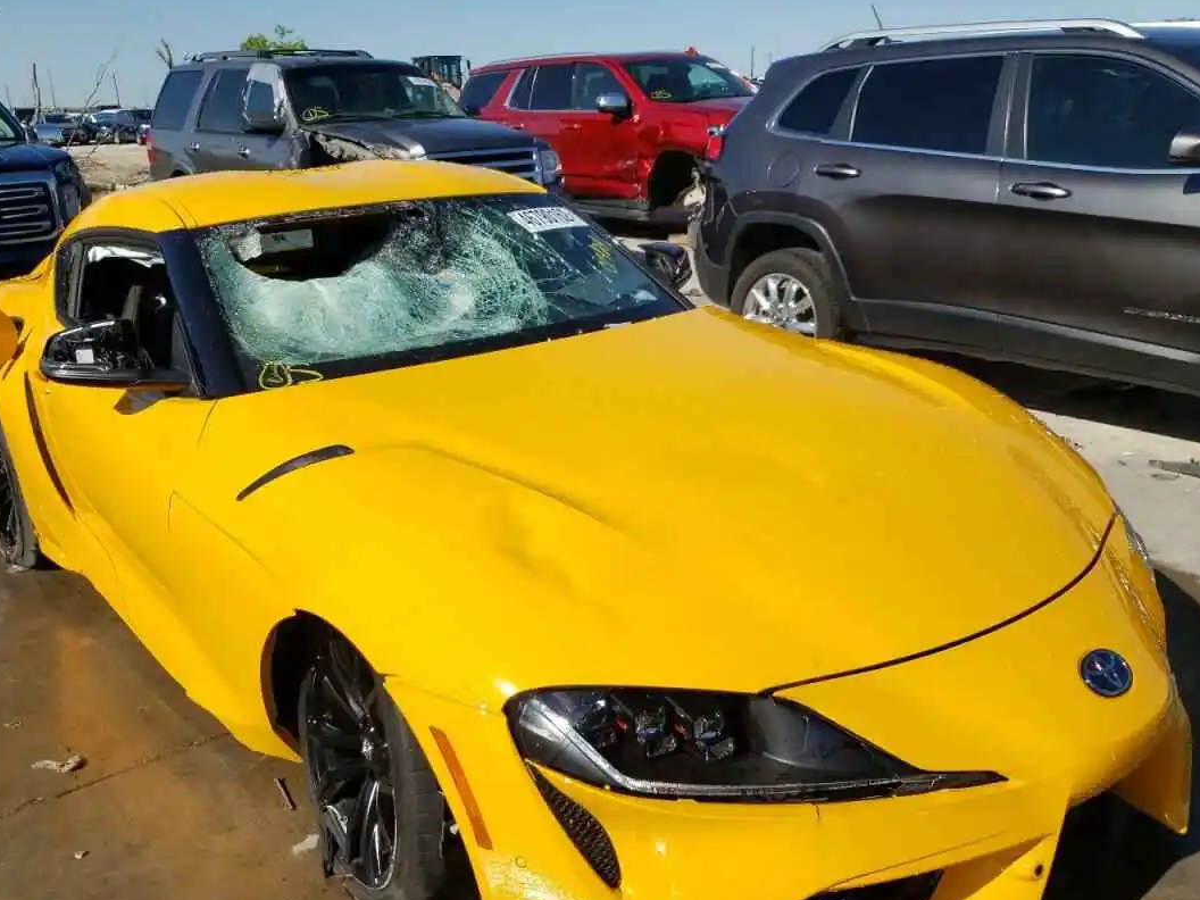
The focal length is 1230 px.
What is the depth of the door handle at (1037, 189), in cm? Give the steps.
Endpoints: (1010, 190), (1069, 190)
Physical size ≈ 26.1 cm
Apparent size = 1069 - 1010 = 59 px
Depth = focal length × physical size / apparent size = 1230 × 26.1 / 59 = 544.1 cm
